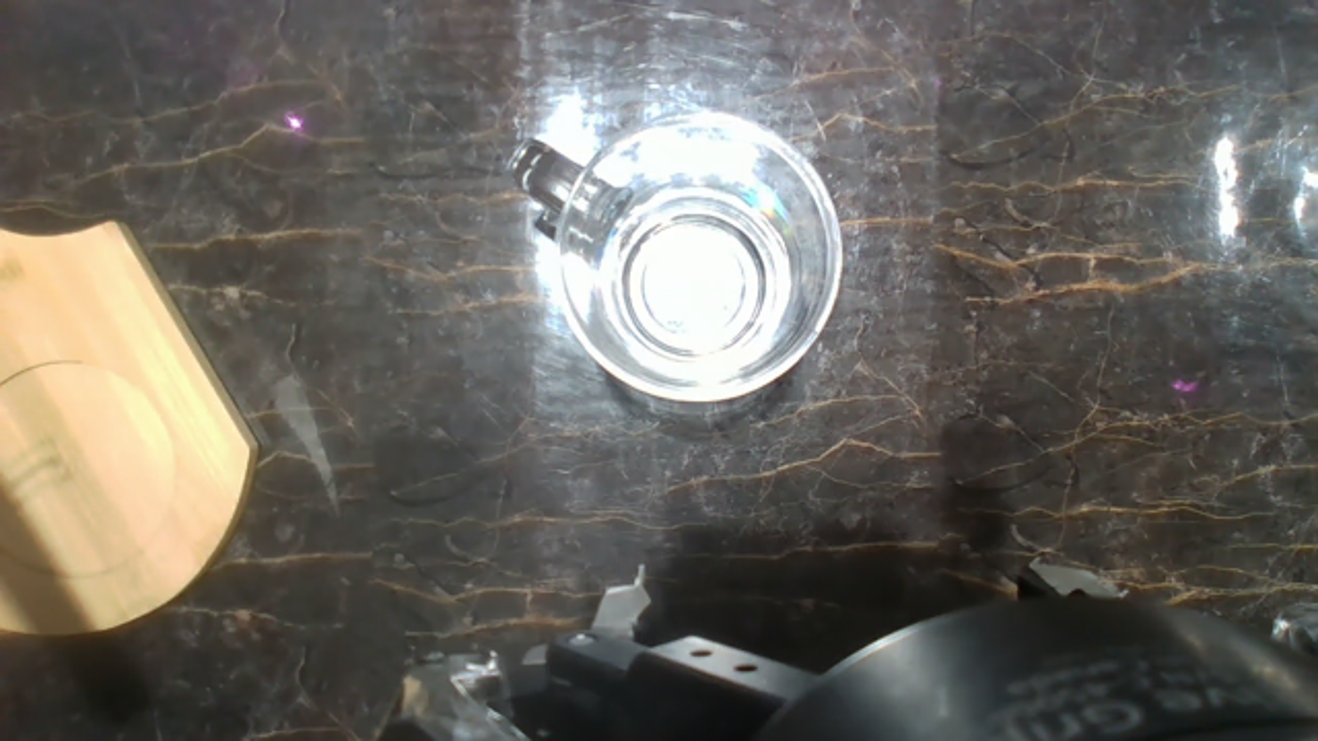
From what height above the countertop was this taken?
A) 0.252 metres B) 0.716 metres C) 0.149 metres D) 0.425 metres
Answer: D)
